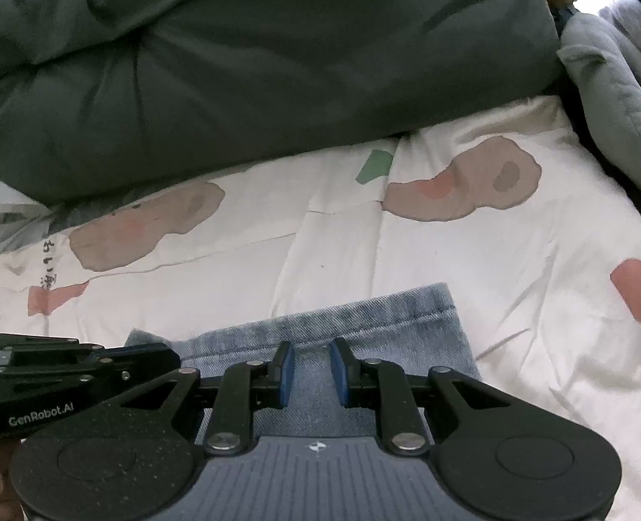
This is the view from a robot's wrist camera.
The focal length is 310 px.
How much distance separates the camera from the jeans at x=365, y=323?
14.0 centimeters
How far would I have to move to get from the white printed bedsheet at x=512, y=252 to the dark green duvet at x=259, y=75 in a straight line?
25.9 centimeters
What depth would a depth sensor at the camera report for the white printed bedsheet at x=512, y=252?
20.5 centimeters
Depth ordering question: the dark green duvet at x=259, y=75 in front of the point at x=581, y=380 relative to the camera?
No
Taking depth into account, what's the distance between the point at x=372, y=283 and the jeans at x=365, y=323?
5.6 centimeters
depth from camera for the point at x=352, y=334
13.9 centimeters
